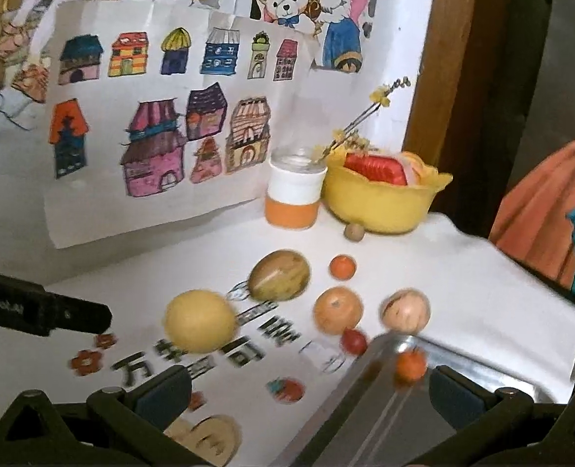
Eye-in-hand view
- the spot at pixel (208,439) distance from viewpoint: 23 cm
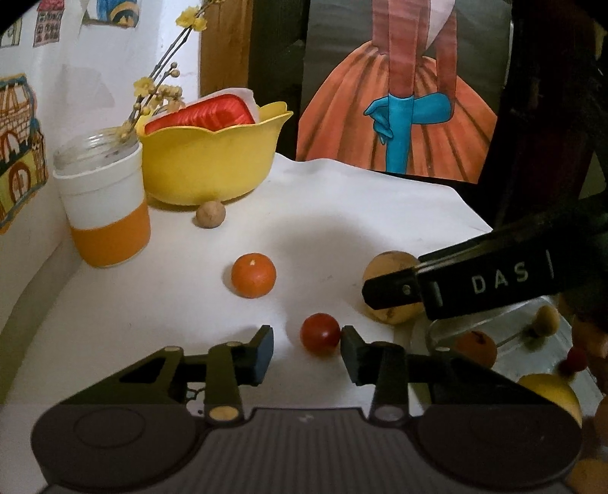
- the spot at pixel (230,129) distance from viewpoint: 22 cm
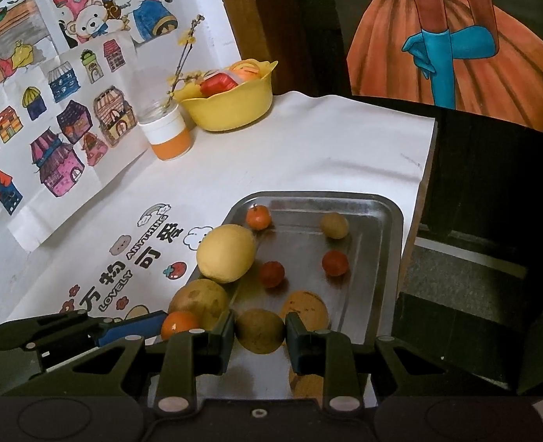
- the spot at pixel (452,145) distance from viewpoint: 72 cm
